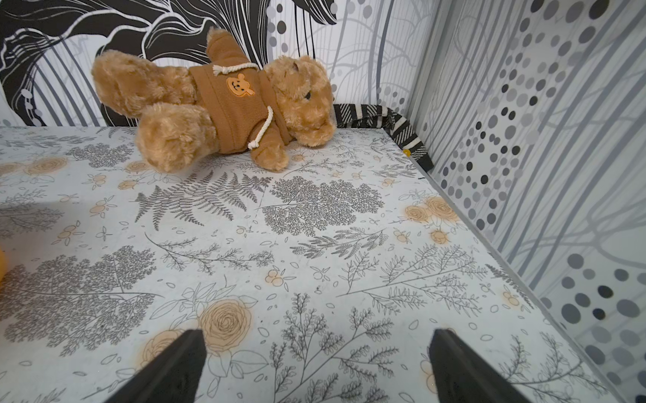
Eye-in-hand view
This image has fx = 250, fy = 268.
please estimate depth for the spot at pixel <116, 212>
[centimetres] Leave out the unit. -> 26.7
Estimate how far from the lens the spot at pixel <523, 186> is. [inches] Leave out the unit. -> 12.5
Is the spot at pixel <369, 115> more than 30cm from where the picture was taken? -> yes
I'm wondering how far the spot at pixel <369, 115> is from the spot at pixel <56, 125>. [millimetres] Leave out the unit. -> 534
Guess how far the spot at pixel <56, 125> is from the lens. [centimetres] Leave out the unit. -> 40.7
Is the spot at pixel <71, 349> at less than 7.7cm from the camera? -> no
